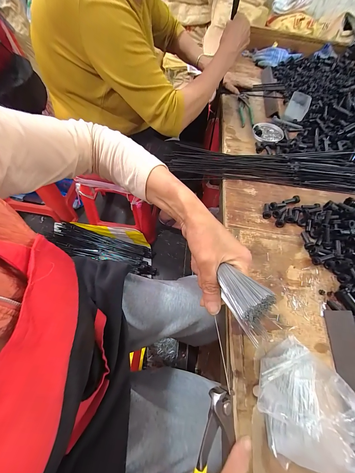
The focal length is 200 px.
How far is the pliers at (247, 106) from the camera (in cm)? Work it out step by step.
Edge pixels: (243, 93), (251, 127)
Actual span across the view ≈ 11.2 cm
Span in pixels = √((251 − 243)² + (127 − 93)²) = 35 px
Depth = focal length × actual span ÷ span in pixels = 200 × 11.2 ÷ 35 = 64.0 cm
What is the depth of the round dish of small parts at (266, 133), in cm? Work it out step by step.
Edge pixels: (252, 132), (283, 132)
Actual span across the view ≈ 9.3 cm
Span in pixels = 283 − 252 = 31 px
Depth = focal length × actual span ÷ span in pixels = 200 × 9.3 ÷ 31 = 60.0 cm
